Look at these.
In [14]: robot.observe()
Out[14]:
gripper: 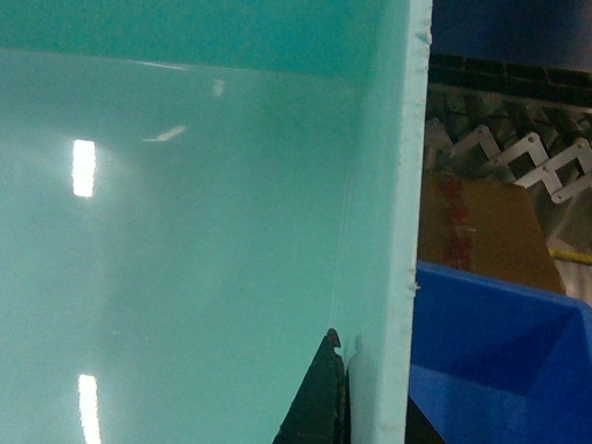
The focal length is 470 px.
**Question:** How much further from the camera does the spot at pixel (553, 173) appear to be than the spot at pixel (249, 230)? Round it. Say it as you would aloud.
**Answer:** ninety-six centimetres

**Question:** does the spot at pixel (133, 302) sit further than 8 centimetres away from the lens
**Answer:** yes

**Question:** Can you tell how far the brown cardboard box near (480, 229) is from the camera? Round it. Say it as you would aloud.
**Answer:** ninety-seven centimetres

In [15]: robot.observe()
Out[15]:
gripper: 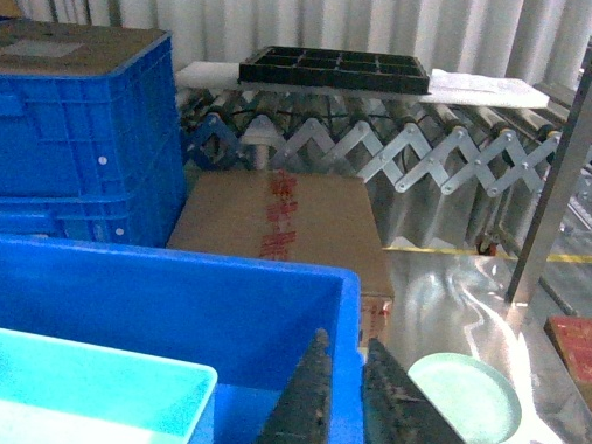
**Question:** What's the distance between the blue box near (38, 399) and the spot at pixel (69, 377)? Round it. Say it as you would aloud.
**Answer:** six centimetres

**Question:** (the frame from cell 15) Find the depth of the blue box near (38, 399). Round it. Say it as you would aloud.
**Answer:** forty-nine centimetres

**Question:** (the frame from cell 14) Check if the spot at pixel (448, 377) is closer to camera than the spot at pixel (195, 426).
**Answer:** no

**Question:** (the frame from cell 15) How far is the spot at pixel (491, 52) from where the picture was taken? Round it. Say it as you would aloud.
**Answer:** one hundred fifty centimetres

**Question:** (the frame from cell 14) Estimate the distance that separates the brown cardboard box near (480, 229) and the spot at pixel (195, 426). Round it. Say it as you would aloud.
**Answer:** ninety-two centimetres

